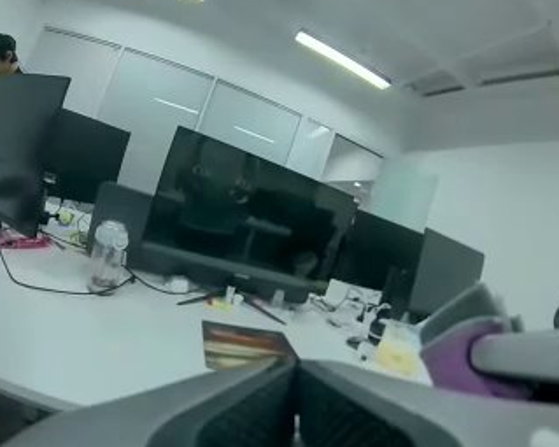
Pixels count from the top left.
Operator: What's the straight distance from point <444, 163> over to point <484, 32>? Give it in m. Round it.
Robot: A straight line from point <444, 163> to point <484, 32> would be 1.7 m long.
Operator: Which would the camera see as farther away: point <444, 163> or point <440, 376>?
Robot: Between point <440, 376> and point <444, 163>, the one that lies farther from the camera is point <444, 163>.
Operator: Point <200, 51> is how far from the camera? Give it in m. Round it.
Robot: Seen from the camera, point <200, 51> lies at a depth of 2.9 m.
Operator: Who is nearer to the camera, point <407, 35> or point <198, 340>?
Robot: Measured from the camera, the closer of point <407, 35> and point <198, 340> is point <198, 340>.
Operator: What distance separates point <484, 32> from the camera? Give it in m. Round it.
Robot: From the lens, point <484, 32> is about 2.1 m away.
Operator: How far away from the viewer does point <158, 95> sit? Give it in m. Round it.
Robot: Point <158, 95> appears at a camera distance of 2.9 m.
